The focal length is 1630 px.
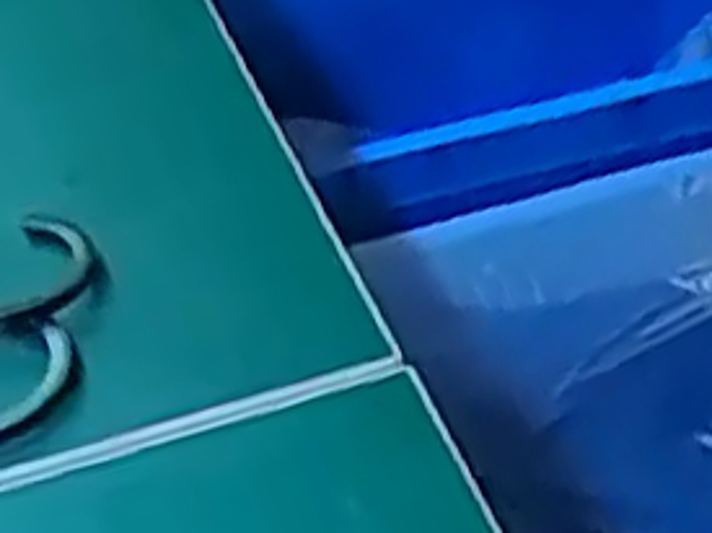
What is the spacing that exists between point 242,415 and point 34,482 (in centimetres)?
5.0

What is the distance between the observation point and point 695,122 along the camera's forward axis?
3.258 feet

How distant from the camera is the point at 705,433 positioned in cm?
100.7

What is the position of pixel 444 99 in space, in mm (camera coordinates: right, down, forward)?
(74, -140, 1381)

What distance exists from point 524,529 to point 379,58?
454mm

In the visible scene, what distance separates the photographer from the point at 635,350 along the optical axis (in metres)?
0.938

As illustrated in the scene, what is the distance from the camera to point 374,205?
0.934m

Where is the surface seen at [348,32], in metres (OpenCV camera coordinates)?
(-0.006, -0.180, 1.273)

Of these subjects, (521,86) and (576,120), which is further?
(521,86)

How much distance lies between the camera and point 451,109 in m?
1.385

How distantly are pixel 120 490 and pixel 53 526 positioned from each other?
1.8cm

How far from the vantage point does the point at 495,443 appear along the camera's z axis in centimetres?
97.1

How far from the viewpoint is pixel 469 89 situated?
1.392 meters

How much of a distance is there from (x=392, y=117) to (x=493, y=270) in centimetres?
48.4

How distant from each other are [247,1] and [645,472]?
0.458 meters

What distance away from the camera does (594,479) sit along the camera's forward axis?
3.342ft

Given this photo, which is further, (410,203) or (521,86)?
(521,86)

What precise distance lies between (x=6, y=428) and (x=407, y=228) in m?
0.554

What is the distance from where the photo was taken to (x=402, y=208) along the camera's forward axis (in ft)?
3.075

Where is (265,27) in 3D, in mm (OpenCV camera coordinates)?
(-68, -179, 1236)
